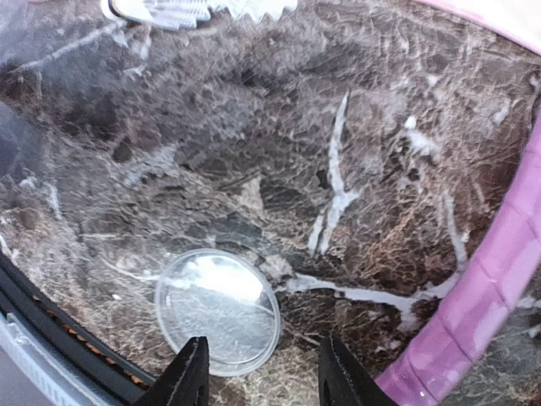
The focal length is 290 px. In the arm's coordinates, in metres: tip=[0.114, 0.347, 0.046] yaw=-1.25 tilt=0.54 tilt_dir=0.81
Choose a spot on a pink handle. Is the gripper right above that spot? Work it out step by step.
Pink handle: at (499, 280)
Going straight down, the gripper lands at: (284, 318)
Error right in the picture ≈ 0.087 m
Error up in the picture ≈ 0.023 m
Picture right, in the arm's axes = (cos(yaw), sin(yaw)) = (cos(-1.25), sin(-1.25)) = (0.315, -0.949)
Picture up, in the arm's axes = (-sin(yaw), cos(yaw)) = (0.949, 0.315)
Move = error right × picture right + error up × picture up = 0.087 × (0.315, -0.949) + 0.023 × (0.949, 0.315) = (0.049, -0.075) m
New position = tip + move = (0.114, 0.347) + (0.049, -0.075) = (0.163, 0.272) m
Distance to move = √(0.049² + (-0.075)²) = 0.090 m
Lined up (within 0.02 m)? 0.090 ≥ 0.02, so no
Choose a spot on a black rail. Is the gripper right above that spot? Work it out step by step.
Black rail: at (51, 325)
Going straight down, the gripper lands at: (284, 318)
Error right in the picture ≈ -0.195 m
Error up in the picture ≈ -0.045 m
Picture right, in the arm's axes = (cos(yaw), sin(yaw)) = (cos(-1.25), sin(-1.25)) = (0.315, -0.949)
Picture up, in the arm's axes = (-sin(yaw), cos(yaw)) = (0.949, 0.315)
Move = error right × picture right + error up × picture up = -0.195 × (0.315, -0.949) + (-0.045) × (0.949, 0.315) = (-0.104, 0.171) m
New position = tip + move = (0.114, 0.347) + (-0.104, 0.171) = (0.010, 0.518) m
Distance to move = √((-0.104)² + 0.171²) = 0.200 m
Lined up (within 0.02 m)? 0.200 ≥ 0.02, so no
